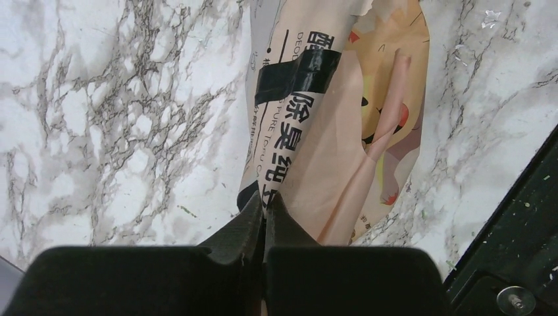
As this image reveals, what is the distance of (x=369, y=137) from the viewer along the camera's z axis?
16.0 cm

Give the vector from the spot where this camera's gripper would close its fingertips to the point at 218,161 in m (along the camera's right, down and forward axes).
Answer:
(-0.061, -0.018, 0.162)

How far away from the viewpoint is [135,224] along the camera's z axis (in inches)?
13.88

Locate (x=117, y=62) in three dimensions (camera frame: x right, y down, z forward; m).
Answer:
(-0.187, -0.112, 0.321)

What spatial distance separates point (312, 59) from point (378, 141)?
0.219 ft

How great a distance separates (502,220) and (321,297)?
0.983ft

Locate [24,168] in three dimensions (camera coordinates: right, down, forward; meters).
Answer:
(-0.350, 0.010, 0.382)

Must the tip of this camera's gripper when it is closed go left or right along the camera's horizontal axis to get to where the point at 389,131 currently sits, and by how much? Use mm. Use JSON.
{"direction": "right", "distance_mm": 68}

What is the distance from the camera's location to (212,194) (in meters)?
0.320

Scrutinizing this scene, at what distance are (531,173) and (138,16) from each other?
41.1 cm

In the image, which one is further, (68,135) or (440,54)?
(68,135)

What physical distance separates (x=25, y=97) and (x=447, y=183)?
502mm

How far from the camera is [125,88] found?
324mm

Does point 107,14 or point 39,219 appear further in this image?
point 39,219

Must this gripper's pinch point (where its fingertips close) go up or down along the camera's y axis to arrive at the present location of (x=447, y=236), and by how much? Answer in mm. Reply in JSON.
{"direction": "down", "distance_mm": 52}

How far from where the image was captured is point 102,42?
0.321m

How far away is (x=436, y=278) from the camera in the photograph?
0.033 meters

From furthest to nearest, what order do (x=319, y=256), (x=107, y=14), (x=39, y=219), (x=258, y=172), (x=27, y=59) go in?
1. (x=39, y=219)
2. (x=27, y=59)
3. (x=107, y=14)
4. (x=258, y=172)
5. (x=319, y=256)

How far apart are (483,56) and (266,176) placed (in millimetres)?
230

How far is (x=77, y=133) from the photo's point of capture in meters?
0.351

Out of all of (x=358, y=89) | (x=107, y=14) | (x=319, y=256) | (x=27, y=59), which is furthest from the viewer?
(x=27, y=59)

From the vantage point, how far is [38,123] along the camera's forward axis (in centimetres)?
36.3

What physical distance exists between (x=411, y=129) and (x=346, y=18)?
0.091 meters

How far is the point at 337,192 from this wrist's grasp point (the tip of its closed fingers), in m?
0.039

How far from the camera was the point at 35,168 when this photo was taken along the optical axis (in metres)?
0.377

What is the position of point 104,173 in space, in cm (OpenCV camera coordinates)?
(-22.0, 1.5, 35.1)

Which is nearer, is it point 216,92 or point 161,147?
point 216,92
